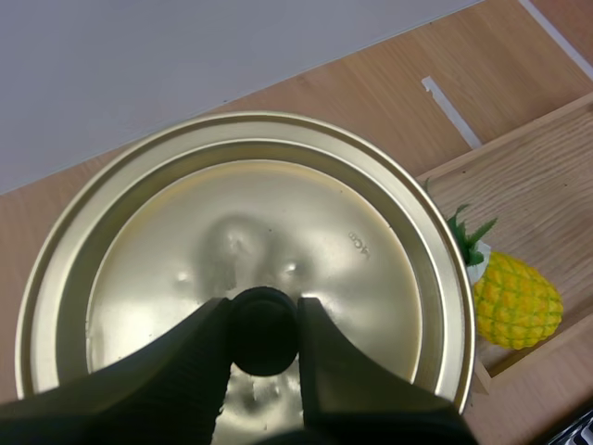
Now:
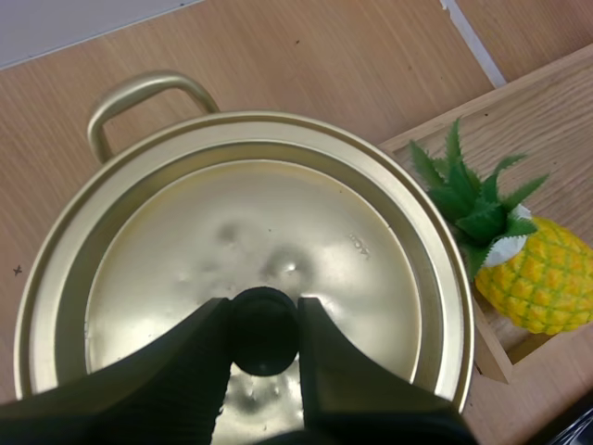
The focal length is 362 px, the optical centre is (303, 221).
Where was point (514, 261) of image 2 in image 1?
[477, 286]
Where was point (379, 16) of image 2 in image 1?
[374, 99]
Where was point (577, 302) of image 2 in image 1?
[530, 319]
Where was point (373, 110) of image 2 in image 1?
hidden
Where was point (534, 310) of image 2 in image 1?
[497, 326]
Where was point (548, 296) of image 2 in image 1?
[506, 314]
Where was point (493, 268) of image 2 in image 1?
hidden
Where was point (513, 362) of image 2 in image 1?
[492, 375]
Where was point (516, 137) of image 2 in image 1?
[491, 189]
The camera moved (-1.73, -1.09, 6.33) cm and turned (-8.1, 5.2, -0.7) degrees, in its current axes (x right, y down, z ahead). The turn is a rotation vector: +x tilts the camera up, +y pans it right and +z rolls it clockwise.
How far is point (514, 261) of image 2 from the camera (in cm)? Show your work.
In image 1: (477, 286)
Lens distortion: small
Without the rotation = (477, 286) rotated by (8.1, -5.2, 0.7) degrees = (435, 234)
Disparity in x = 435 - 514 = -79 px
Pixels from centre = 435 - 303 = 132 px
Depth = (focal length * move right - pixels from centre * move ahead) / disparity = (362 * (-1.73) - 132 * 6.33) / (-79) = (-626.26 - 835.56) / (-79) = -1461.82 / (-79) = 18.5 cm
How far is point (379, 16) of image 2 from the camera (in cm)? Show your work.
In image 1: (374, 99)
Lens distortion: small
Without the rotation = (374, 99) rotated by (8.1, -5.2, 0.7) degrees = (345, 42)
Disparity in x = 345 - 379 = -34 px
Pixels from centre = 345 - 303 = 42 px
Depth = (focal length * move right - pixels from centre * move ahead) / disparity = (362 * (-1.73) - 42 * 6.33) / (-34) = (-626.26 - 265.86) / (-34) = -892.12 / (-34) = 26.2 cm
